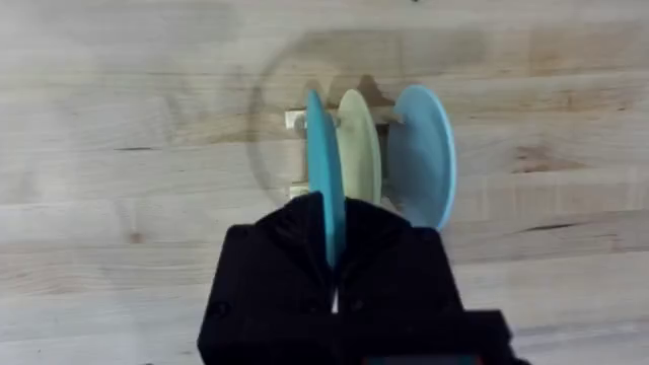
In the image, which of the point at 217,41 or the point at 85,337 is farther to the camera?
the point at 85,337

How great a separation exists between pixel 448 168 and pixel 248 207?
19.4cm

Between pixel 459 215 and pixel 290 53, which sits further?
pixel 459 215

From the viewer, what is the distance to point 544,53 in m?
0.341

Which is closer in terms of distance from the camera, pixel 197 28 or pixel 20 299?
pixel 197 28

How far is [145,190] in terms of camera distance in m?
0.344

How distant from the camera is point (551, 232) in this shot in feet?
1.229

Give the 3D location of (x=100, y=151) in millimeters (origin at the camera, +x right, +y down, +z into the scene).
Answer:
(-206, -23, 335)

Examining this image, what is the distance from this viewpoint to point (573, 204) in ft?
1.215

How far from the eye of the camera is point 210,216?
0.352 metres

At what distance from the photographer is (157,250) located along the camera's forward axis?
35.5cm

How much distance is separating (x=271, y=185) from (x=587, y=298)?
1.155 ft

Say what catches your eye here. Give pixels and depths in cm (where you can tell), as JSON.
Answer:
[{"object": "cream plate", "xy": [360, 163]}, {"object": "pale blue plate", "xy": [425, 163], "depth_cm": 26.6}, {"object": "turquoise plate", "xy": [325, 188]}, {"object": "dish rack", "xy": [295, 120], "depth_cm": 32.3}]

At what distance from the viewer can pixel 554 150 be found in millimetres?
359

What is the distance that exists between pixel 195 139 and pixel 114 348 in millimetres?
229

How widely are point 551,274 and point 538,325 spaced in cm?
6.0

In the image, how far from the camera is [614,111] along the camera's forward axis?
0.355 metres

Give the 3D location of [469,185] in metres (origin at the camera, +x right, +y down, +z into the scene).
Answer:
(0.136, 0.008, 0.360)
